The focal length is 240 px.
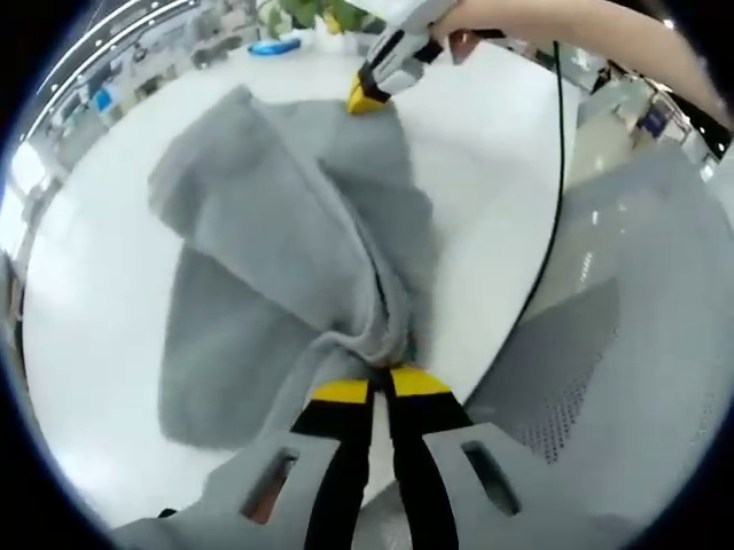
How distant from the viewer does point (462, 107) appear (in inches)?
11.85

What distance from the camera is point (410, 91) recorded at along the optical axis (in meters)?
0.312

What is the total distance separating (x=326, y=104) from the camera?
23.1cm

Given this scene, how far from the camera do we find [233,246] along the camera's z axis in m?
0.152

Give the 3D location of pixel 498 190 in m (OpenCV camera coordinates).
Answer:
(0.123, -0.078, 0.214)

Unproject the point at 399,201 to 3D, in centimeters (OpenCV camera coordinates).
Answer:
(1.9, -5.5, 19.2)

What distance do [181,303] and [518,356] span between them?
0.246 metres

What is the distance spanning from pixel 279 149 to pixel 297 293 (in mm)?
135

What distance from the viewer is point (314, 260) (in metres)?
0.153

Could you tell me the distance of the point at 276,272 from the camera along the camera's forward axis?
0.149 m

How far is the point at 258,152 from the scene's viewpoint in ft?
0.595

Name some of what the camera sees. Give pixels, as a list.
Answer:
- grey mesh chair [596,379]
- black cable [562,172]

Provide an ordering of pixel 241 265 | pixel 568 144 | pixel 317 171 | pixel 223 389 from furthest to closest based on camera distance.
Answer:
pixel 568 144 > pixel 317 171 > pixel 241 265 > pixel 223 389

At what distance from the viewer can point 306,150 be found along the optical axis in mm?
196

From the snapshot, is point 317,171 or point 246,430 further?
point 317,171

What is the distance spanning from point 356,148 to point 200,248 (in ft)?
0.530
